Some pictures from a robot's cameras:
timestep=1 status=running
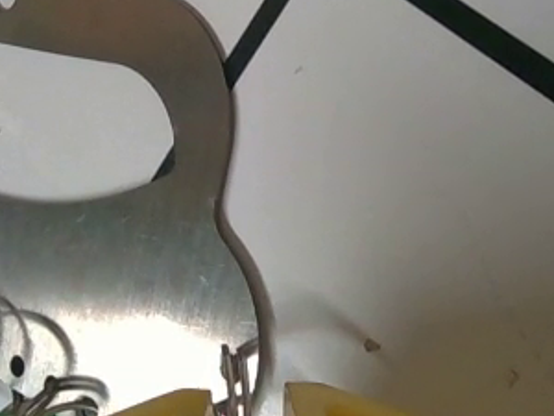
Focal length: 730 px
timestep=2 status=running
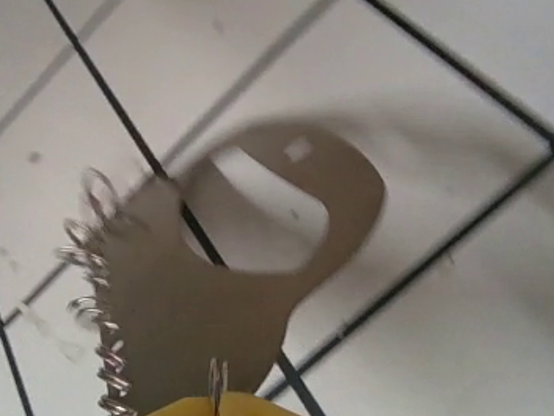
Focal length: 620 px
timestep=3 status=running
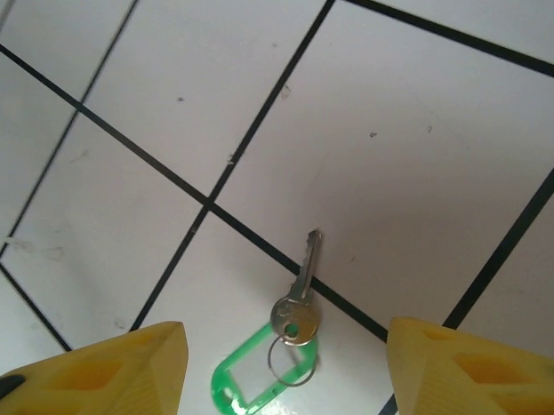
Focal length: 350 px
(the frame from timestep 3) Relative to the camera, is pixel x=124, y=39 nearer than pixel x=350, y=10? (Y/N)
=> N.
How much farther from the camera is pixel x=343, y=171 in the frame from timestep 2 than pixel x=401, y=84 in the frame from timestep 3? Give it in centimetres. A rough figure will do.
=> 8 centimeters.
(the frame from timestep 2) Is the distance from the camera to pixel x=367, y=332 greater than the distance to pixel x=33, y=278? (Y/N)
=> N.
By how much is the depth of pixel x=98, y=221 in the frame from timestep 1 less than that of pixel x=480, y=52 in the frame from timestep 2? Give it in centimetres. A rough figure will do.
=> 6 centimeters.
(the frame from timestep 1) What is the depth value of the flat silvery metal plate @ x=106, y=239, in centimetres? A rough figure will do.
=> Around 13 centimeters.
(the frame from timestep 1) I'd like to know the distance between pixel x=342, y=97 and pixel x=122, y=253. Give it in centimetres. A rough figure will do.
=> Around 5 centimeters.
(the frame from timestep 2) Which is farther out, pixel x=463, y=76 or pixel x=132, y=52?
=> Pixel x=132, y=52.
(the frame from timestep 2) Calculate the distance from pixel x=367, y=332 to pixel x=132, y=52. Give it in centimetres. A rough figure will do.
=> Around 17 centimeters.
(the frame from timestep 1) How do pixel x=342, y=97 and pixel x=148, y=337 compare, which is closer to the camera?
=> Pixel x=342, y=97.
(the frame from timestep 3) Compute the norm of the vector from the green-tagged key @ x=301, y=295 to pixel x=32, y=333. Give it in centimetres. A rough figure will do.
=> Around 15 centimeters.
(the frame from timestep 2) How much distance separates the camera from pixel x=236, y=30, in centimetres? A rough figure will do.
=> Around 25 centimeters.
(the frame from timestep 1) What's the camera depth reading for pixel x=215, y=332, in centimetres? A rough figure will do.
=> Around 12 centimeters.
